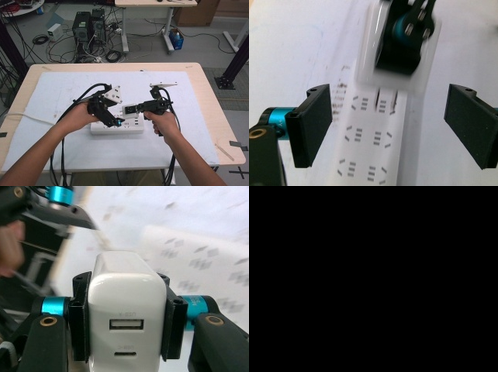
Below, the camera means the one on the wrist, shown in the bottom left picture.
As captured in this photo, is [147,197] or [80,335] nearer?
[80,335]

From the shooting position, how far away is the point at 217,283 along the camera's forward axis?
0.626ft

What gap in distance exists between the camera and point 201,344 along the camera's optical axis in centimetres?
6.9

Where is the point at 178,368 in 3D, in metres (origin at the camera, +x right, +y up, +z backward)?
(0.057, -0.096, -0.223)

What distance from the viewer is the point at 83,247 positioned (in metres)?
0.46

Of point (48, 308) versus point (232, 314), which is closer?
point (48, 308)

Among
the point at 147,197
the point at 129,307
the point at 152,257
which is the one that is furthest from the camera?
the point at 147,197

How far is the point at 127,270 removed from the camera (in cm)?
8.0

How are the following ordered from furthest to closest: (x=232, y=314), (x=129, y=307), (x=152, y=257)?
1. (x=152, y=257)
2. (x=232, y=314)
3. (x=129, y=307)

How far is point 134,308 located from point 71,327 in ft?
0.08

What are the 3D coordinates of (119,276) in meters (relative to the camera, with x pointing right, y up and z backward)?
(-0.002, 0.001, -0.076)

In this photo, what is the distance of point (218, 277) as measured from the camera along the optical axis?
19.2 cm

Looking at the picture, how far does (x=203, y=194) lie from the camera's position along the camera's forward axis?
0.867ft

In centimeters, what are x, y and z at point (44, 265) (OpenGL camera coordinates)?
(-68.3, 11.8, -163.3)

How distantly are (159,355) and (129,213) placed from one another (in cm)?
31.9

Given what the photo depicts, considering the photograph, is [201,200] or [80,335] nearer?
[80,335]

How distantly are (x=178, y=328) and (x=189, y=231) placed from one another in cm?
20.7

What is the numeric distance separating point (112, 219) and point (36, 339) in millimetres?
370

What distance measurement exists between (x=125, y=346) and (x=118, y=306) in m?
0.02

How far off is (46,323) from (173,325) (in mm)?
48

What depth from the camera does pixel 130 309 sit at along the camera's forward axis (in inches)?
3.10

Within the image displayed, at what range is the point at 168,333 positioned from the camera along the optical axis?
0.270 feet

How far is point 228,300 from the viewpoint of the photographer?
0.591 feet
